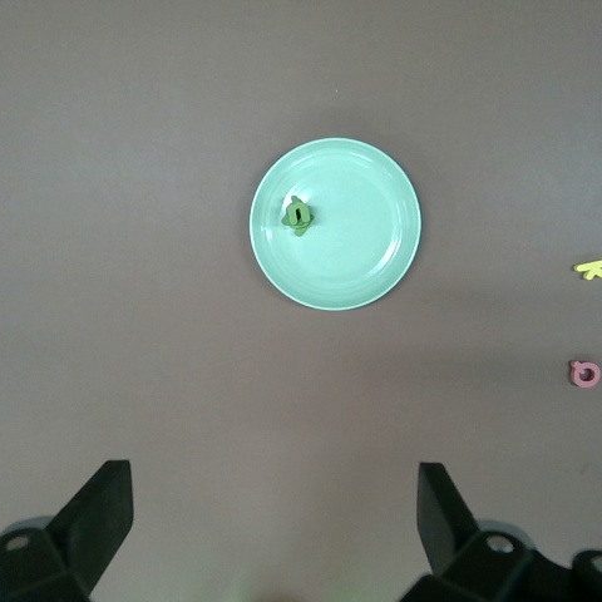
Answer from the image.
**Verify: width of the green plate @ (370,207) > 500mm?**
Nope

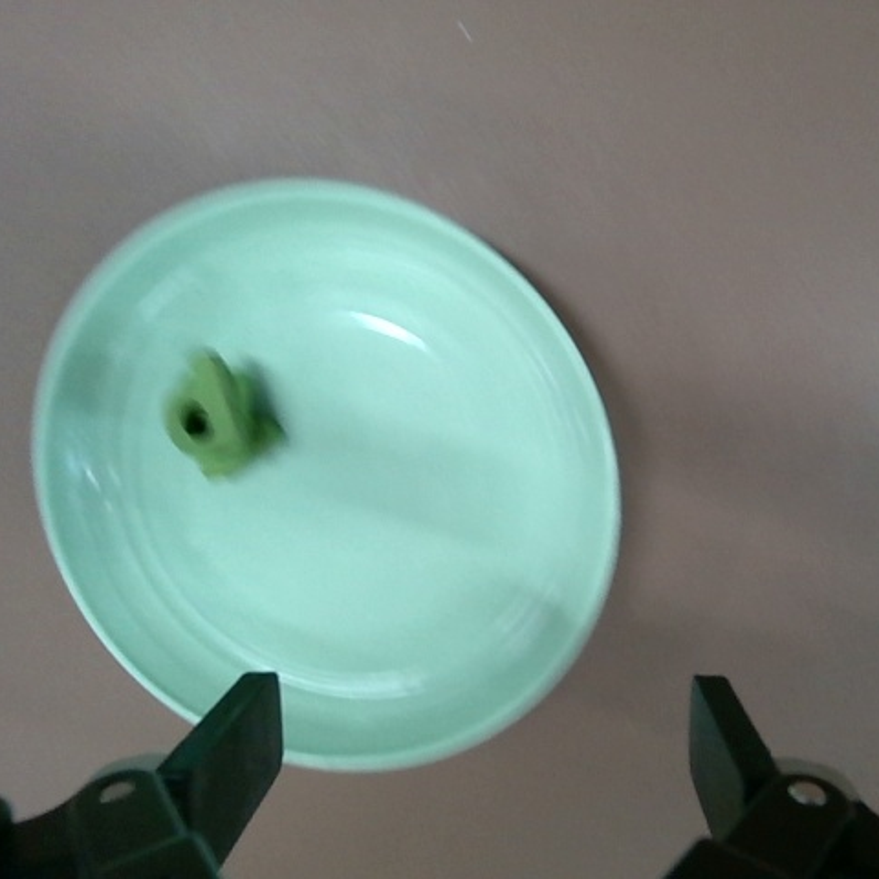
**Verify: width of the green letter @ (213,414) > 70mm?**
Nope

